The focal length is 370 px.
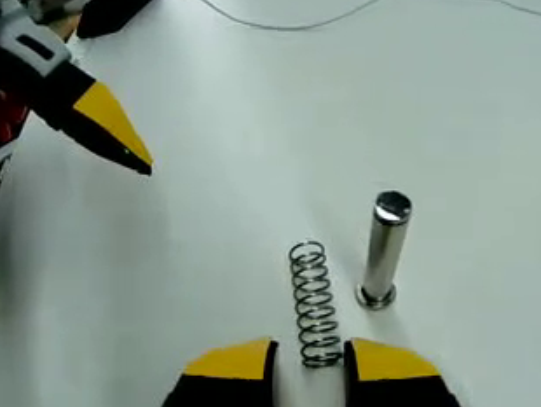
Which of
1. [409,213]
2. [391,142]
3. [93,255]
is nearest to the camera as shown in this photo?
[409,213]

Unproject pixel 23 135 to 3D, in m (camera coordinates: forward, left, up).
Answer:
(0.278, 0.228, 0.055)

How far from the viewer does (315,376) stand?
5.14 inches

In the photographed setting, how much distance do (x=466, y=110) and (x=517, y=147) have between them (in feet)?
0.154

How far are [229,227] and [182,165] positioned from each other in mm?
61

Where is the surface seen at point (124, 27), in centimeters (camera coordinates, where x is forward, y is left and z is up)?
(42.6, 20.2, 22.8)

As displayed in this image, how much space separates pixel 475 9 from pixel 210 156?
37.4cm

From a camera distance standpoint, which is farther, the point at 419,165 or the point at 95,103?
the point at 419,165

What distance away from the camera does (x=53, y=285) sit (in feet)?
0.562

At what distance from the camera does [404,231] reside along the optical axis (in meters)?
0.108

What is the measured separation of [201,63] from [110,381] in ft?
0.870

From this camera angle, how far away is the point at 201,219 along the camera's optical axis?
19.0 cm

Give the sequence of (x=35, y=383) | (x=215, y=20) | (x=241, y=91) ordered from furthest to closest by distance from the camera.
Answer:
(x=215, y=20)
(x=241, y=91)
(x=35, y=383)

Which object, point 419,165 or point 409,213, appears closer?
point 409,213

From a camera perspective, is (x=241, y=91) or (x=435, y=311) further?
(x=241, y=91)

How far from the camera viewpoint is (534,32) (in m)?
0.306

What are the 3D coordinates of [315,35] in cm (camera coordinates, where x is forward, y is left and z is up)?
(32.3, -4.0, 15.9)

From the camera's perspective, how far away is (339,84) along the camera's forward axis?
0.259 m

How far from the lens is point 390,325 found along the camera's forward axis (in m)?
0.139

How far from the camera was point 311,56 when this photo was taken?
0.294 metres

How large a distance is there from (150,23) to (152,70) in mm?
153

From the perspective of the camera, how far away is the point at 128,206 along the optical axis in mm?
202

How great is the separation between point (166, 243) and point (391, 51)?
0.243 meters
